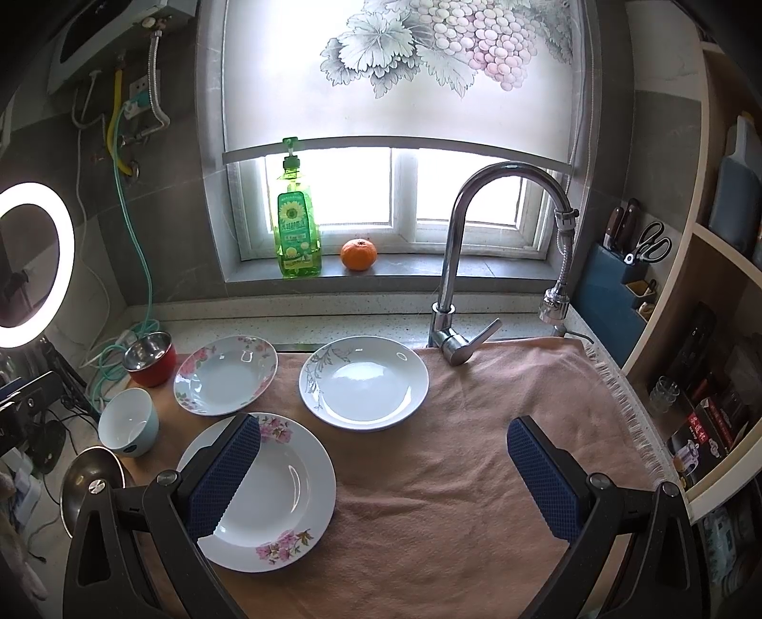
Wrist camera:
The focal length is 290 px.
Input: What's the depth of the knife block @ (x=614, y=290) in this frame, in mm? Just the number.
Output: 474
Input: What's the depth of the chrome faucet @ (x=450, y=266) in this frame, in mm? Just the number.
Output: 413
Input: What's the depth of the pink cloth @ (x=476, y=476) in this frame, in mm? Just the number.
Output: 309
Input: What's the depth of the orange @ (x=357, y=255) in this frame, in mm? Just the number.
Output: 577
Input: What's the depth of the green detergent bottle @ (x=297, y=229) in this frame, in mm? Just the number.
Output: 516
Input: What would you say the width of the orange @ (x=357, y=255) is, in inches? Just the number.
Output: 3.0
